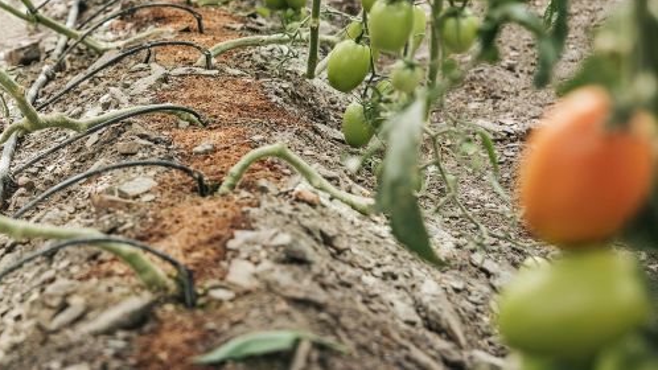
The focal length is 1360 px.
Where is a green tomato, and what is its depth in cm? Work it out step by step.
Pixel: (574, 304)
Edge pixels: (498, 324), (645, 284)
Span in pixels = sqrt((645 - 498)**2 + (324 - 284)**2) = 152 px
Actual span ~ 6.3 cm
Depth = focal length * actual span / span in pixels = 1360 * 6.3 / 152 = 56.4 cm
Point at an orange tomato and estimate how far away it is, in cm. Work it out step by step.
Pixel: (585, 171)
Edge pixels: (552, 243), (609, 95)
Span in pixels = sqrt((609 - 552)**2 + (243 - 95)**2) = 159 px
Actual span ~ 6.5 cm
Depth = focal length * actual span / span in pixels = 1360 * 6.5 / 159 = 55.6 cm
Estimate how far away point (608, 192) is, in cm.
55.6
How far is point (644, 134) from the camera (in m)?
0.556
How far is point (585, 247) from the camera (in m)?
0.574
